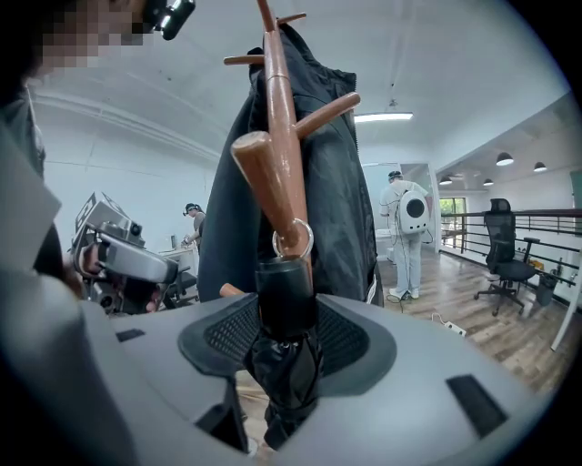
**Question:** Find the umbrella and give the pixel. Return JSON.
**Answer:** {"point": [286, 304]}

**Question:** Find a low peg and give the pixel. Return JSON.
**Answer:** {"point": [271, 192]}

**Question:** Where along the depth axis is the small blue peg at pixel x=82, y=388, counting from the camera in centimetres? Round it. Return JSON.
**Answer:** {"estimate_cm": null}

